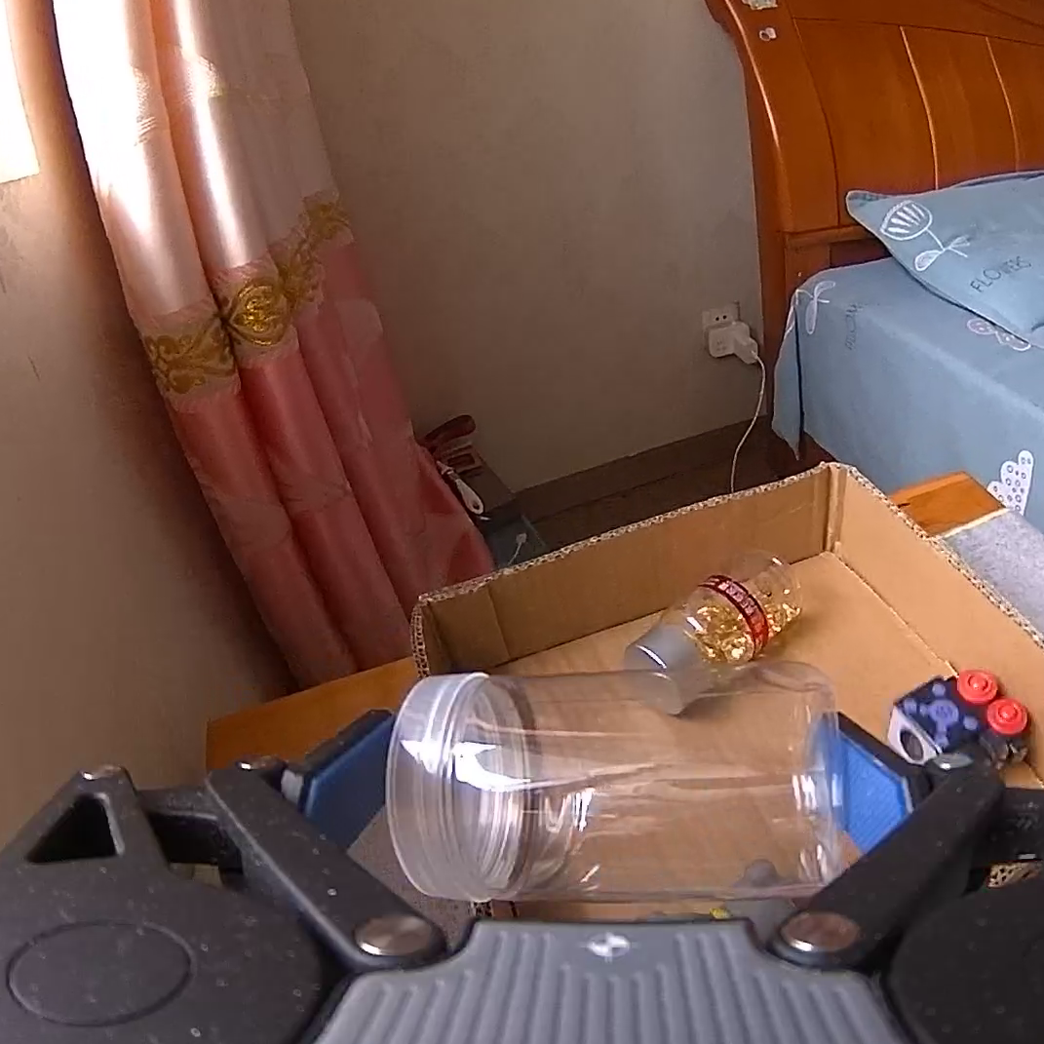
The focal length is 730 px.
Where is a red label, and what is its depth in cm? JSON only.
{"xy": [726, 587], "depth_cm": 35.3}
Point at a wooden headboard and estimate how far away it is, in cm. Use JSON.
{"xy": [889, 72], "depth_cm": 105.4}
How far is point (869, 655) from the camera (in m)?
0.365
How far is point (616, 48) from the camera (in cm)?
101.1
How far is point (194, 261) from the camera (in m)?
0.422
